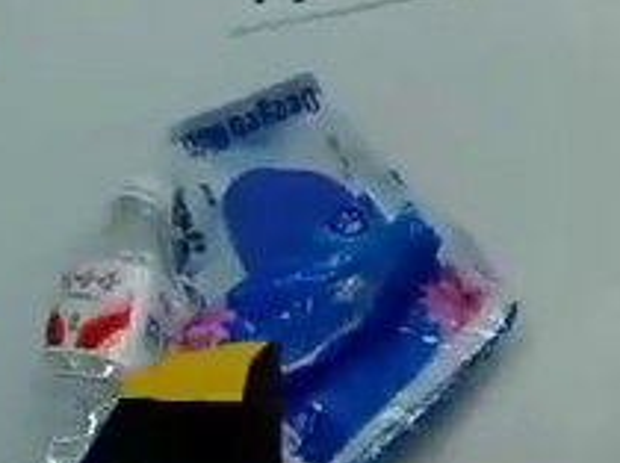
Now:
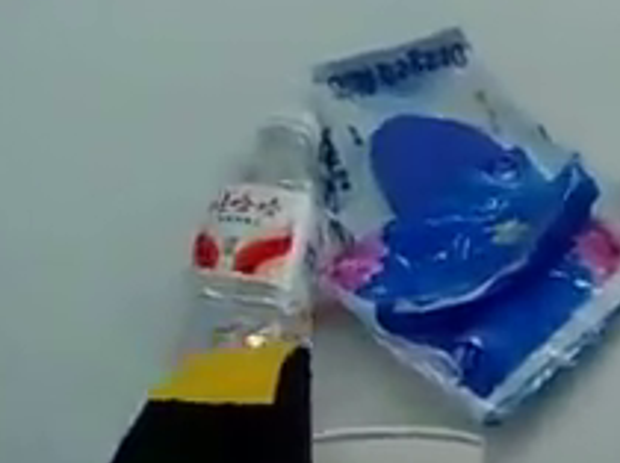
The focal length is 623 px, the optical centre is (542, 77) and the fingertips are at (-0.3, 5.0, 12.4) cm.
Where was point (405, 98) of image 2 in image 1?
[257, 151]
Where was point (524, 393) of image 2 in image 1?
[363, 459]
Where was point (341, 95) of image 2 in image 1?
[194, 154]
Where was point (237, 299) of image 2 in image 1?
[85, 375]
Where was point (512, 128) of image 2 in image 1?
[363, 174]
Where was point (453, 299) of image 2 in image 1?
[286, 365]
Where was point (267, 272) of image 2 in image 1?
[107, 348]
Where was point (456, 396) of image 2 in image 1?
out of view
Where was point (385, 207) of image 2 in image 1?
[238, 268]
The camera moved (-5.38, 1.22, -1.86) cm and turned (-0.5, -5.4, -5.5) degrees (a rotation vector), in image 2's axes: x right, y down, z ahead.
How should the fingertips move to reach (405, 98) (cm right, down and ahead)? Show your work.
Same point in image 1: (257, 151)
Lens distortion: too large to triangulate
Depth by eye ≈ 37.1 cm
Right of the camera = (x - centre x) × depth / focal length = (405 - 542) × 37.1 / 623 = -8.2 cm
Down from the camera = (y - centre y) × depth / focal length = (98 - 77) × 37.1 / 623 = 1.3 cm
From the fingertips = (right, down, depth) - fingertips = (-8.2, 1.3, 37.1) - (-0.3, 5.0, 12.4) = (-7.9, -3.7, 24.7) cm
Between the fingers? no
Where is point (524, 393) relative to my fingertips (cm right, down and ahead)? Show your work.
Same point in image 1: (363, 459)
Lens distortion: too large to triangulate
Depth by eye ≈ 22.0 cm
Right of the camera ≈ -0.7 cm
Down from the camera ≈ 12.3 cm
From the fingertips = (right, down, depth) - fingertips = (-0.7, 12.3, 22.0) - (-0.3, 5.0, 12.4) = (-0.4, 7.3, 9.6) cm
Between the fingers? no
